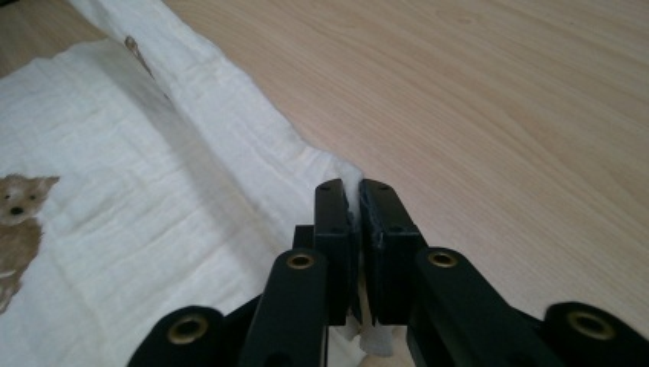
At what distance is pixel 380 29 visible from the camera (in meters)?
0.254

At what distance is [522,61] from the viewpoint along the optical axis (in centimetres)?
22.8

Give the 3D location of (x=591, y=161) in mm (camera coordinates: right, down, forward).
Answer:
(148, -12, 183)

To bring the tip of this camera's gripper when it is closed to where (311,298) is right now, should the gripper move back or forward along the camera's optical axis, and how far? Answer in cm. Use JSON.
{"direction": "back", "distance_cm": 5.4}

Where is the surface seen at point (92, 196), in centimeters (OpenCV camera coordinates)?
(-12.9, 0.7, 18.5)

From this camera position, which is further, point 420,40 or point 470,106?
point 420,40

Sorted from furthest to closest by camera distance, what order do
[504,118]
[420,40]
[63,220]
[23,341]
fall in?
[420,40] > [504,118] > [63,220] > [23,341]

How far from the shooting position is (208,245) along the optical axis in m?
0.167

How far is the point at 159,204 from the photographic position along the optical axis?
0.180m

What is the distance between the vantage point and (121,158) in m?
0.198

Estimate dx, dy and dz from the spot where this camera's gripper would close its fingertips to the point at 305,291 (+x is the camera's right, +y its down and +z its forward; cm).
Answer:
(-1.2, 1.3, -5.3)

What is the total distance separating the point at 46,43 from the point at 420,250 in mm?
331

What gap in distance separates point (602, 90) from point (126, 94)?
0.314 metres

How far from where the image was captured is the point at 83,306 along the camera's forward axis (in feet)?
0.502

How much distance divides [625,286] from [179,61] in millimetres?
253

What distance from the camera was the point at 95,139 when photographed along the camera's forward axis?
207 millimetres

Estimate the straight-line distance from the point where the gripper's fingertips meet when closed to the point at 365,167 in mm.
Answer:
78

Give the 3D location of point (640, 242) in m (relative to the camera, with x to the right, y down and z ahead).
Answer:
(0.151, 0.028, 0.158)

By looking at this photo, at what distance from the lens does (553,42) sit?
0.238 metres

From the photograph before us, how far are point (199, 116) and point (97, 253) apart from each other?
0.284ft

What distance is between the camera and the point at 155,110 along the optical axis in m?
0.218

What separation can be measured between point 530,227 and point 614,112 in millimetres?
105

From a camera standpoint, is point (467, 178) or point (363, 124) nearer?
point (467, 178)

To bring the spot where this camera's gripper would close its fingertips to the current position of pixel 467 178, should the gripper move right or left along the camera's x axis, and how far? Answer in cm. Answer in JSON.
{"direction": "right", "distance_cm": 6.9}

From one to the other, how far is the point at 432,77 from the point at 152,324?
0.216m

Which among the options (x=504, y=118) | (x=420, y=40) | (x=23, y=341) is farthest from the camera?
(x=420, y=40)

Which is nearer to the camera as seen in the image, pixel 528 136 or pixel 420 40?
pixel 528 136
